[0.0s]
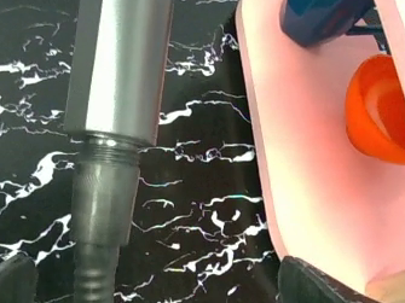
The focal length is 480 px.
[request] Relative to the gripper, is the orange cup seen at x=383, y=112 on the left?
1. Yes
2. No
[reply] 2
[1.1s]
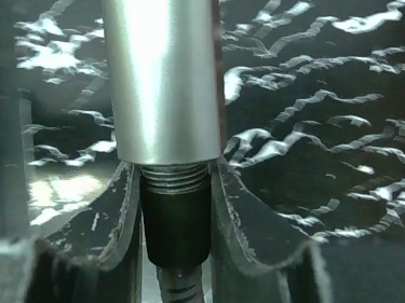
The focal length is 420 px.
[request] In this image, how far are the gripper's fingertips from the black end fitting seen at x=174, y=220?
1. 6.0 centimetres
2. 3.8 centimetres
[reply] 2
